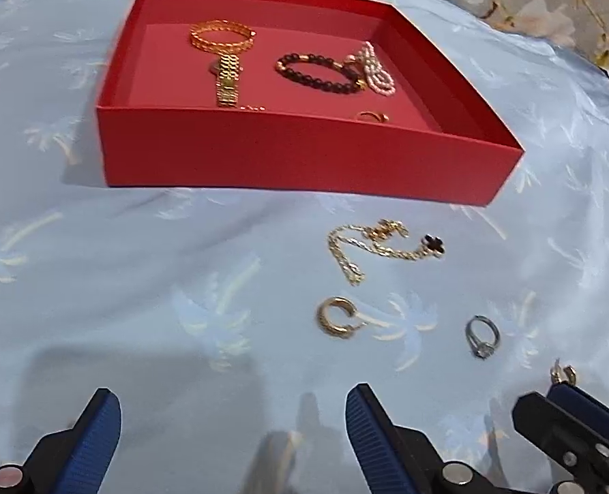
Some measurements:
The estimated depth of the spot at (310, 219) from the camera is 8.5in.
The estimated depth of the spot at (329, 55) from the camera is 14.1in.
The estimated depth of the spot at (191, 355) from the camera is 6.1in.
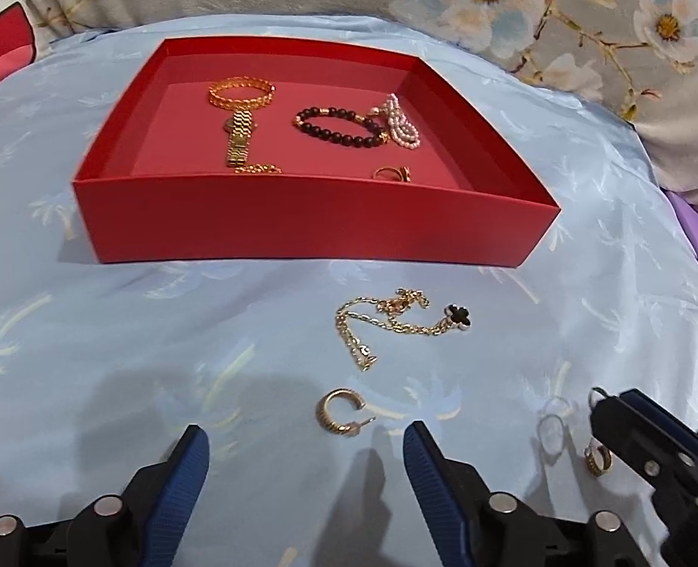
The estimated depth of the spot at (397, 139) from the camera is 11.4in.
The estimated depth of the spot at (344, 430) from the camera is 5.3in.
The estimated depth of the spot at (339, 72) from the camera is 13.2in.
